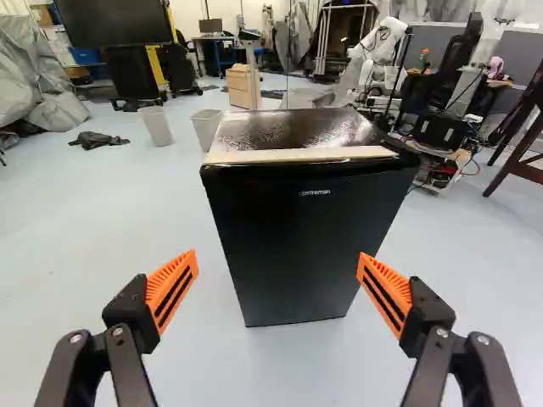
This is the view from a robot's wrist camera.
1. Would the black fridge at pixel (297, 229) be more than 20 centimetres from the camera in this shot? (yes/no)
Yes.
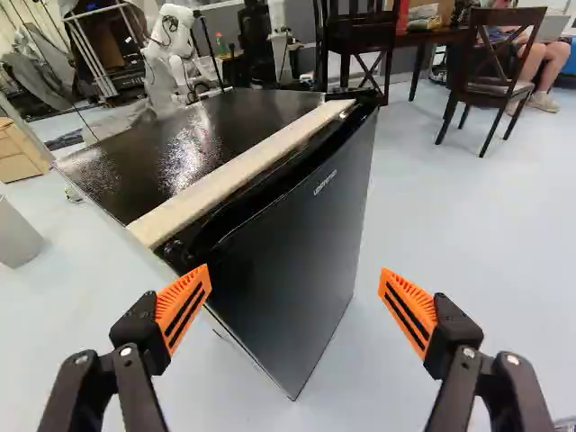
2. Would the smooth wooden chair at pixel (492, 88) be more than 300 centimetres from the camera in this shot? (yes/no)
No.
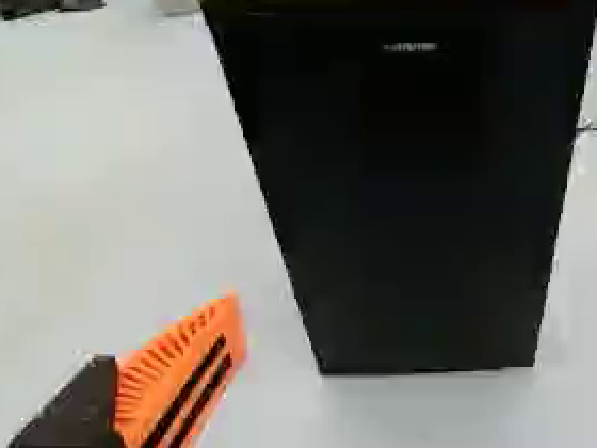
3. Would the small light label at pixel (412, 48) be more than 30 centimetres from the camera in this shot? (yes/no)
Yes.
